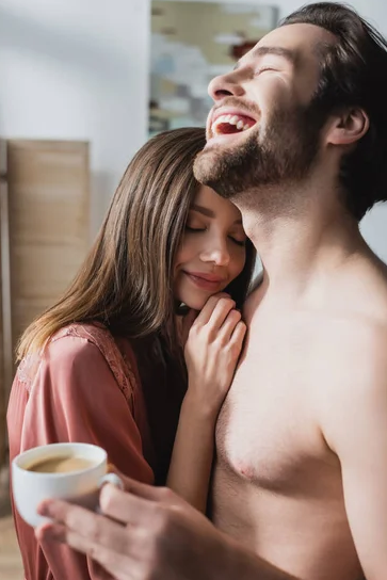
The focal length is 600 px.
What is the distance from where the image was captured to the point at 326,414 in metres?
0.90

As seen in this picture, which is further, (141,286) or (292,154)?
(141,286)

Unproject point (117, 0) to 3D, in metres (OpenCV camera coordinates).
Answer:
(-0.38, -1.44, 2.99)

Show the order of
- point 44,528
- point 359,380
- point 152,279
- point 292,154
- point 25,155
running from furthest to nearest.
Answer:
point 25,155, point 152,279, point 292,154, point 359,380, point 44,528

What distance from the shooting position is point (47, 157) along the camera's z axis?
2.74 meters

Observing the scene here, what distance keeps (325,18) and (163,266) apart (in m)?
0.54

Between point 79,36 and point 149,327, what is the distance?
7.59ft

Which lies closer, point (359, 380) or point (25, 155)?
point (359, 380)

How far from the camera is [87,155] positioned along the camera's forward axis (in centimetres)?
276

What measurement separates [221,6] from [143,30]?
0.41 metres

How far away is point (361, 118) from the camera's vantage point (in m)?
1.02

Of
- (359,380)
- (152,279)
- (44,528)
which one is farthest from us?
(152,279)

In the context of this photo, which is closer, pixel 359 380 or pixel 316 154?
pixel 359 380

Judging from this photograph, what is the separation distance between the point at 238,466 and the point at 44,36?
8.65ft

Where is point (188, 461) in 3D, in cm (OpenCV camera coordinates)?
(-1, 32, 111)

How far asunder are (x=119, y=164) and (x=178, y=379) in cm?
200

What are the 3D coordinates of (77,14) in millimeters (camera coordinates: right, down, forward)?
(-579, -1372, 2995)

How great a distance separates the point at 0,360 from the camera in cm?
288

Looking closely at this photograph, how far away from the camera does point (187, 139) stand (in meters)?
1.22

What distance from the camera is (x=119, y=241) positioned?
1.23 meters

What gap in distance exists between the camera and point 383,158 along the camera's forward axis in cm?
109

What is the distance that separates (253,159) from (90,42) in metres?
2.34

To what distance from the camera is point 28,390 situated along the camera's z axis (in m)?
1.15
